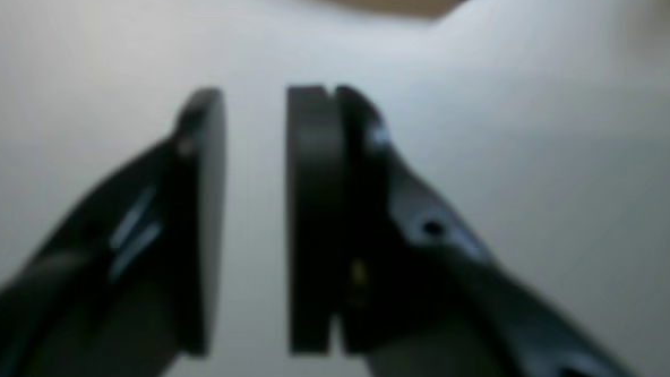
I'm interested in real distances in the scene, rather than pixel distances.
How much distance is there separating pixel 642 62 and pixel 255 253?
0.15 meters

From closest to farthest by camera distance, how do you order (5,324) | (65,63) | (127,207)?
(5,324), (127,207), (65,63)

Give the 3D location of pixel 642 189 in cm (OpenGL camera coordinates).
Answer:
(9.3, 0.0, -19.8)

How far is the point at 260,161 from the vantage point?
7.19 inches

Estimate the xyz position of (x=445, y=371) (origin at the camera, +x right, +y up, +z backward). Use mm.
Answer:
(13, -22, -75)

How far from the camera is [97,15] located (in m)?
0.19

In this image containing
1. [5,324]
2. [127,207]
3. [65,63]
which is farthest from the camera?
[65,63]

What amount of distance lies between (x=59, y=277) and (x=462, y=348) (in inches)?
1.84

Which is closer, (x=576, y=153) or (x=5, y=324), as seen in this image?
(x=5, y=324)

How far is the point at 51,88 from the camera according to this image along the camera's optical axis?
18.1 centimetres

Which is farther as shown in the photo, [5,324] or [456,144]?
[456,144]

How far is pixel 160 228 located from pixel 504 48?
159mm

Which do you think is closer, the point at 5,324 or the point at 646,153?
the point at 5,324

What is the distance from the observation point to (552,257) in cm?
18.5

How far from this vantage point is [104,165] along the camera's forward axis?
0.17m

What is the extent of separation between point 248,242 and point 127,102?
5.8cm

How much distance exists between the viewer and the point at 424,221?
83mm

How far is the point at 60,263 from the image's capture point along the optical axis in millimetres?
72

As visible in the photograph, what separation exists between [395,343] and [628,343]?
0.12 m

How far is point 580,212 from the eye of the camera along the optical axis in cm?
19.2

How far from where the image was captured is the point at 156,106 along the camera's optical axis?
18.4cm

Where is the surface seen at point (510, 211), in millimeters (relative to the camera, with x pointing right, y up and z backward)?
(52, -7, -189)
